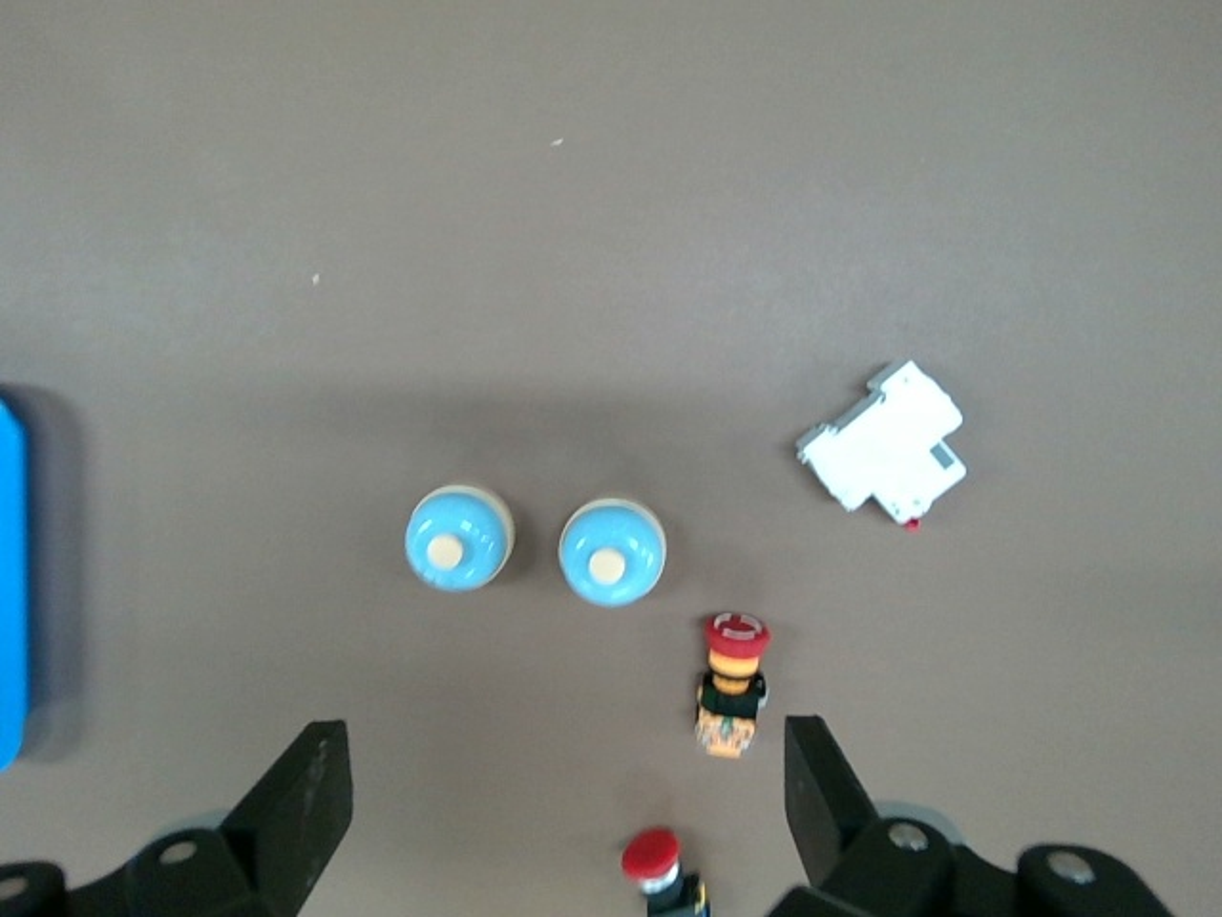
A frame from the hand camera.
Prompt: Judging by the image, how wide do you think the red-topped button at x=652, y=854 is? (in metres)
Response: About 0.036 m.

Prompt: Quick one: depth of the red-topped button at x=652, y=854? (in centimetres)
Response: 45.4 cm or so.

